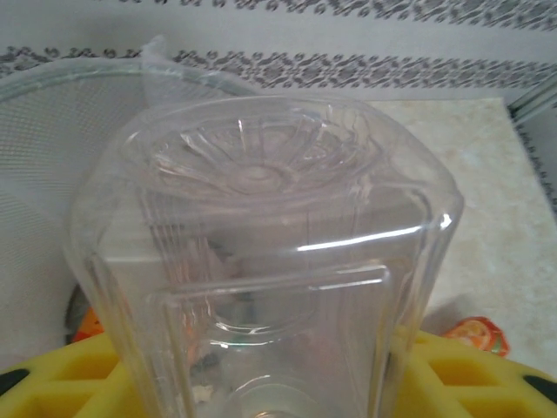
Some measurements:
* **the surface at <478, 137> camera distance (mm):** 649
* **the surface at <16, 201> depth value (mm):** 218
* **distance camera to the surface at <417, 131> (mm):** 612
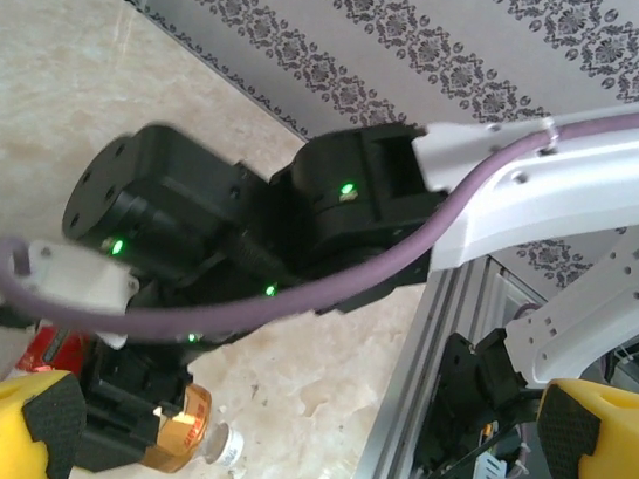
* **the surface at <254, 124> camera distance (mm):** 700
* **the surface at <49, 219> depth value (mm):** 451
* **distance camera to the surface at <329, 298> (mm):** 169
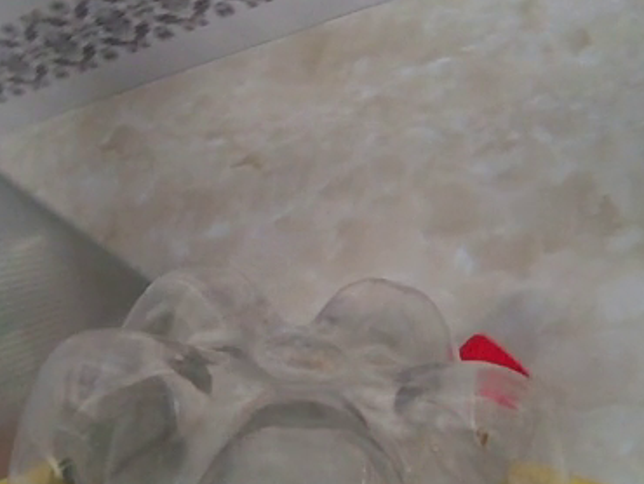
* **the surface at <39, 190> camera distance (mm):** 604
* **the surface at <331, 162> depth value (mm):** 449
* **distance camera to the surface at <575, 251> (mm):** 345
